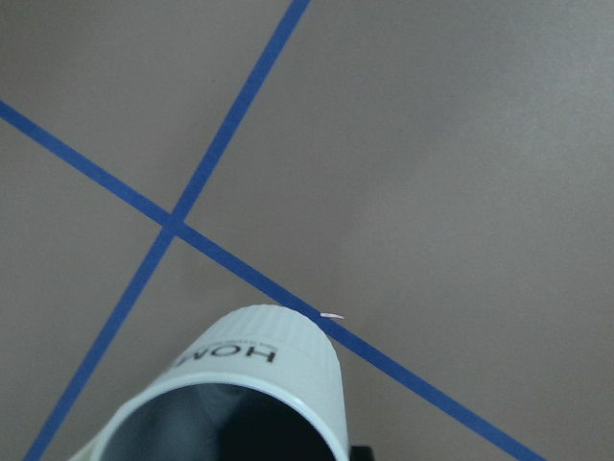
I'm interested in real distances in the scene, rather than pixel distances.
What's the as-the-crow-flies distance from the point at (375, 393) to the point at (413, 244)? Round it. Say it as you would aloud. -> Four inches
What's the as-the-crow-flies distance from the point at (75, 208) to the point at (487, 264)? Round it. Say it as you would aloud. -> Eleven inches
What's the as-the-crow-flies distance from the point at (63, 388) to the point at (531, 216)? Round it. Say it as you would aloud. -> Thirteen inches
